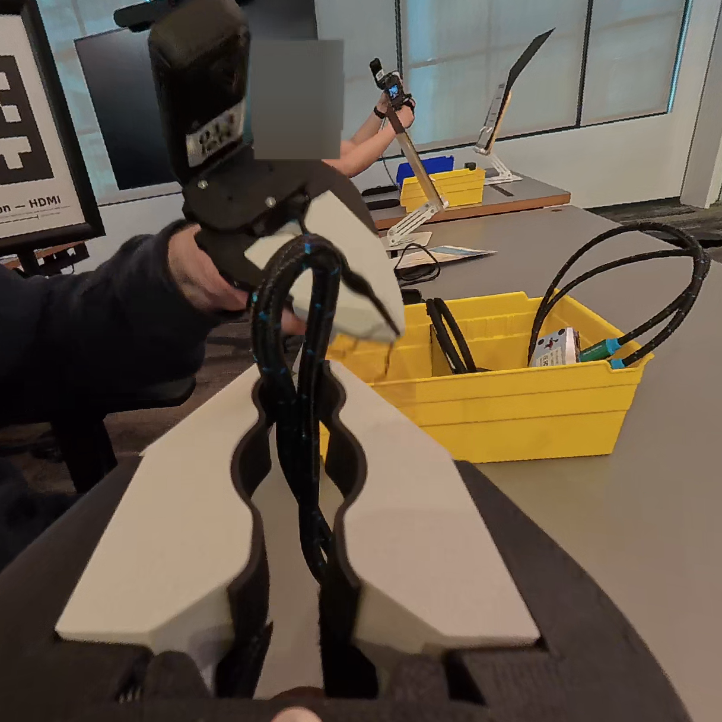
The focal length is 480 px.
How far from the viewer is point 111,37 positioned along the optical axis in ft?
11.002

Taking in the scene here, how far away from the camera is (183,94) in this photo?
0.734 feet

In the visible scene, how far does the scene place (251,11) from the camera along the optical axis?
3.286m

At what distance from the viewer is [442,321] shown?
47.0 centimetres

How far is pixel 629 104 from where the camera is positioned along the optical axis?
4822 millimetres

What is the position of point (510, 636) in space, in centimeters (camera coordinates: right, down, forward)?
(2.0, 3.7, 6.3)

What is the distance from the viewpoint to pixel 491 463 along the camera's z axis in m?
0.470

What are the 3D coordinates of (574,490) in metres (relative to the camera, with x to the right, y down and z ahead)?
(0.179, 0.115, 0.429)

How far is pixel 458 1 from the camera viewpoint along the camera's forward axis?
179.53 inches

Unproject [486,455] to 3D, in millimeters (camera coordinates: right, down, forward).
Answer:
(115, 94, 464)

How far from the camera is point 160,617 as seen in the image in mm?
58

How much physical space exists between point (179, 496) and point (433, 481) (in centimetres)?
4.7

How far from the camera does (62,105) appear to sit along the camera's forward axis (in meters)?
0.686
